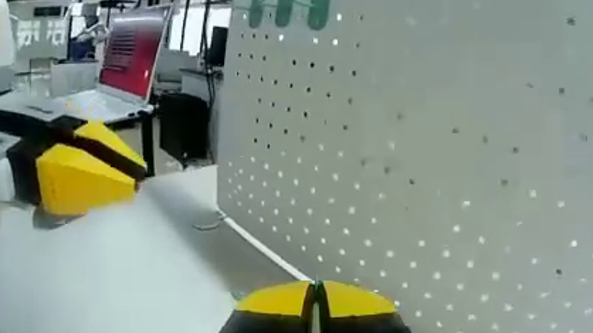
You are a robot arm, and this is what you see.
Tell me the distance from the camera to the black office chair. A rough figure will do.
243 cm
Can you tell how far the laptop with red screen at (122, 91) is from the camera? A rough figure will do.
66 cm
